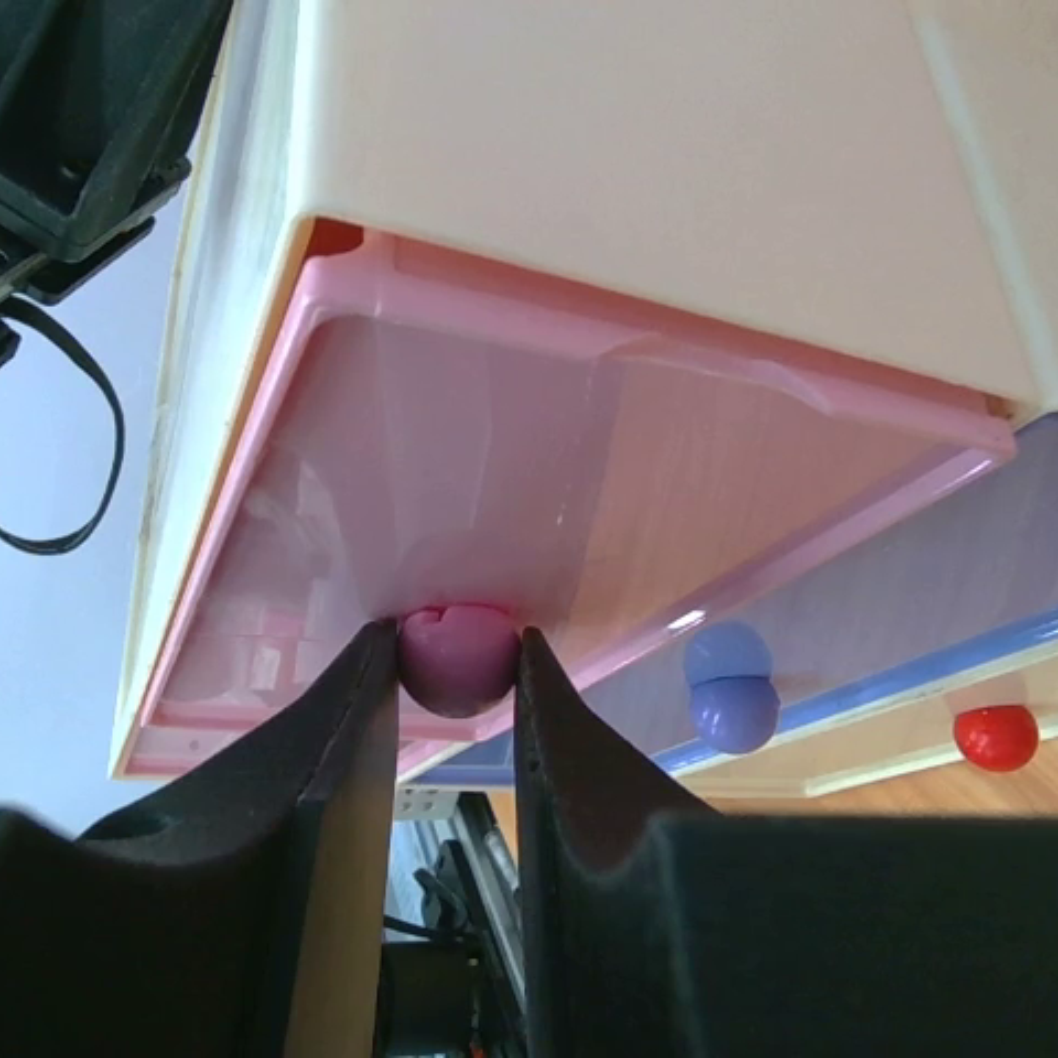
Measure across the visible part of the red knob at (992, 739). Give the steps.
Physical size ≈ 1.9 cm
Edges: (955, 739), (1039, 739)
Size in the image = 1039 - 955 = 84 px
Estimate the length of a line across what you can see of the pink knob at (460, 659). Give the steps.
Physical size ≈ 1.7 cm
Edges: (460, 605), (460, 719)
Size in the image = 719 - 605 = 114 px
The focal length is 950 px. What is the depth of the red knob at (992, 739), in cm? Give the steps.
Depth = focal length · physical size / size in the image = 950 · 1.9 / 84 = 21.5 cm
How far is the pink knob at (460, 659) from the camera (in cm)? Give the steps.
Depth = focal length · physical size / size in the image = 950 · 1.7 / 114 = 14.2 cm
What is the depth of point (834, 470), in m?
0.106
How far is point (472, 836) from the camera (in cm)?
62.7
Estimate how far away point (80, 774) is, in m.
0.795
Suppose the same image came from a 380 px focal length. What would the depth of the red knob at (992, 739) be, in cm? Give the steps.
Depth = focal length · physical size / size in the image = 380 · 1.9 / 84 = 8.6 cm
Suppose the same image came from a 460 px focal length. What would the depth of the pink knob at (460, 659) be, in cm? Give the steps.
Depth = focal length · physical size / size in the image = 460 · 1.7 / 114 = 6.9 cm
